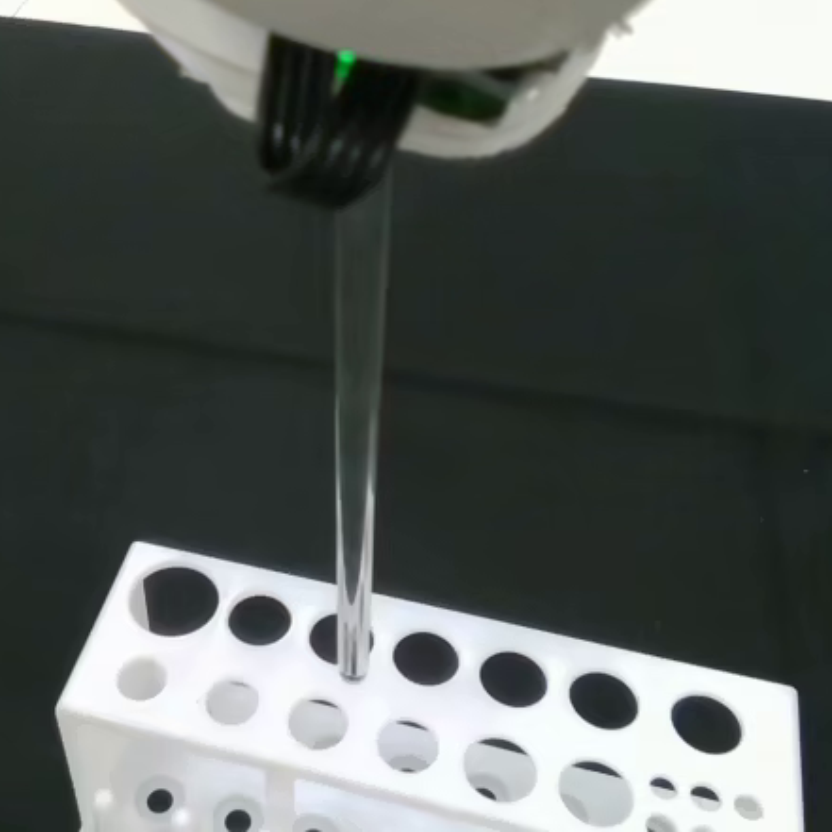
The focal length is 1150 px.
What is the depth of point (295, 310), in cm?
64.5
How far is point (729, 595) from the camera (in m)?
0.51
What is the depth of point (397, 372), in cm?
60.8
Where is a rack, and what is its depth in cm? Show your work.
Position in the image: (425, 729)
Edge pixels: (66, 687), (787, 687)
Apparent size = 787 − 66 = 721 px
Physical size ≈ 23.5 cm
Depth = focal length × physical size / apparent size = 1150 × 23.5 / 721 = 37.5 cm
